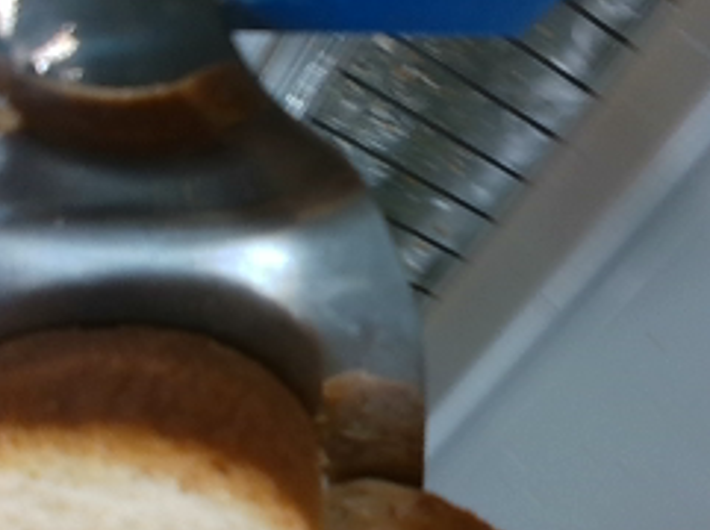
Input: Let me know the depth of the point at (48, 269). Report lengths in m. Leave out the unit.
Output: 0.074
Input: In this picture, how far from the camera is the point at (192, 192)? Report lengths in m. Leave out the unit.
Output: 0.075
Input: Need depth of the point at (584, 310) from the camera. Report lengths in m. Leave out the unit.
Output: 0.188
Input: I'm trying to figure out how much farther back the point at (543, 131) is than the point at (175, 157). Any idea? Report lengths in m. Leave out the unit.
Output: 0.247
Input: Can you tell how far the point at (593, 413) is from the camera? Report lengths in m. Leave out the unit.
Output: 0.204
